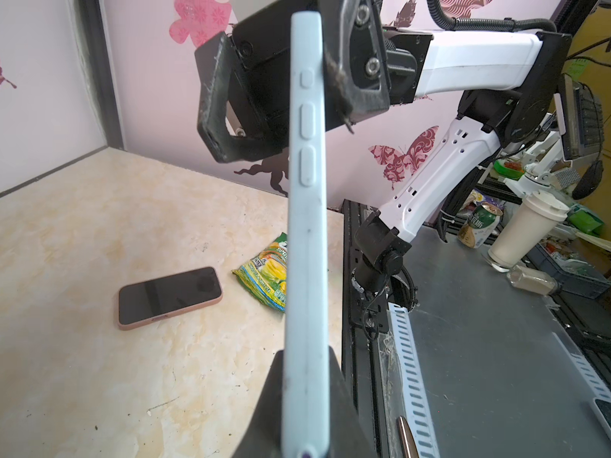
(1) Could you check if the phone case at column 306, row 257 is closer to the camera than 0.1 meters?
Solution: yes
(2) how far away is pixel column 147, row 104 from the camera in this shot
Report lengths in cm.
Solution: Estimated at 71.7 centimeters.
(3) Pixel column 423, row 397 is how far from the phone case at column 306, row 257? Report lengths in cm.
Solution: roughly 43.8 centimeters
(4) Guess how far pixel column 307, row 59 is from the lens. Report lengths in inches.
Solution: The camera is 3.0 inches from pixel column 307, row 59.
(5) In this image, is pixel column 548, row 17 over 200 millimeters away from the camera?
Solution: yes
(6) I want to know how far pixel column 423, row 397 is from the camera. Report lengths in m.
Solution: Its depth is about 0.395 meters.
